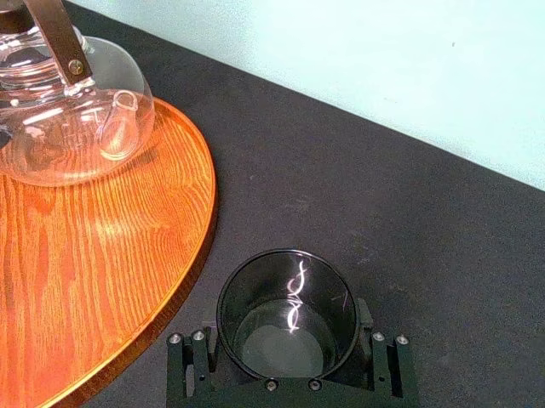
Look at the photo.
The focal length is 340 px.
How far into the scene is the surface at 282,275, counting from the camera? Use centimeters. Maybe 18.7 cm.
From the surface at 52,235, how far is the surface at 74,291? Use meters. 0.057 m or so.
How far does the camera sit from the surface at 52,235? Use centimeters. Roughly 24.8 cm from the viewpoint.
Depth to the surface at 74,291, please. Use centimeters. It's roughly 21.9 cm from the lens.
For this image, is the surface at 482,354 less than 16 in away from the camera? yes
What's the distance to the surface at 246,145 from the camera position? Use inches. I'd say 12.5 in.
